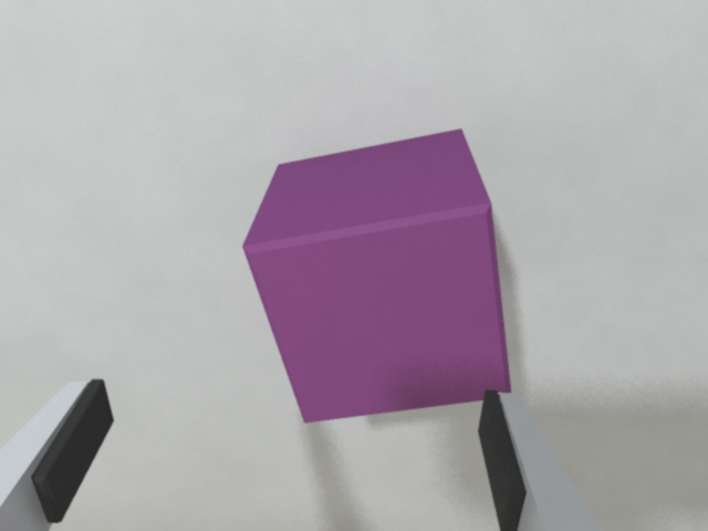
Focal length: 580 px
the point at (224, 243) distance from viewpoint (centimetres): 17.6
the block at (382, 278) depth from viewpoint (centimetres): 12.1
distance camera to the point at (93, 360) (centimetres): 20.2
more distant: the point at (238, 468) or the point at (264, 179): point at (238, 468)
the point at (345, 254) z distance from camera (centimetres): 11.8
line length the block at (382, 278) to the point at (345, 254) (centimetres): 0.9
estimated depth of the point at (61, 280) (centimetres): 18.5
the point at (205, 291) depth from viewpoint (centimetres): 18.5
